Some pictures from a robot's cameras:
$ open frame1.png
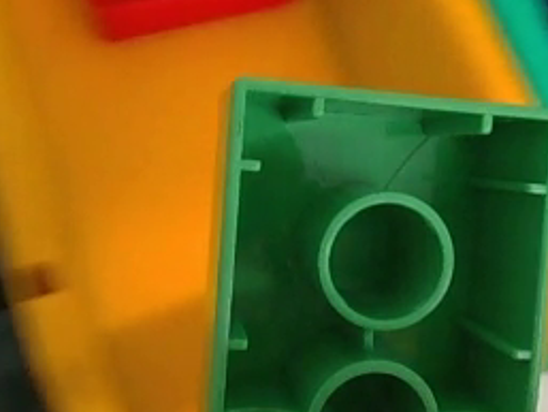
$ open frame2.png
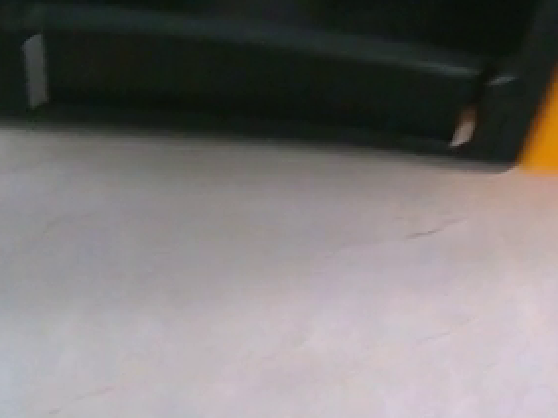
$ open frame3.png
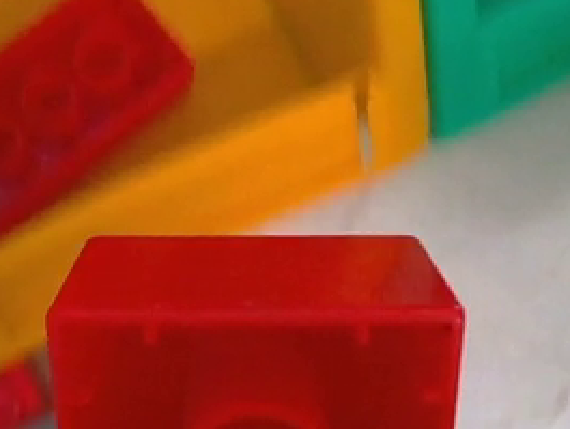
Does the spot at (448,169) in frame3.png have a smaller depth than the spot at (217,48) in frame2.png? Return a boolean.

false

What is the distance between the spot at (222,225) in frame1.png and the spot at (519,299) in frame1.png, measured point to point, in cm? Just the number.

3.0

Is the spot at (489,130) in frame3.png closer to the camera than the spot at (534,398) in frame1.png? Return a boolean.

false

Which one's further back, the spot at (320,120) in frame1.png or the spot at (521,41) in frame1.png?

spot at (521,41) in frame1.png

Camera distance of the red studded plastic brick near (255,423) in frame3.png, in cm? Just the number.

6.2

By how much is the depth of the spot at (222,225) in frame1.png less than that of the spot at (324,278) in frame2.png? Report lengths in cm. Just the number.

12.3

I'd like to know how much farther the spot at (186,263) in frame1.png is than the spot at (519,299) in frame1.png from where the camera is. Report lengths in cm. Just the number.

16.9

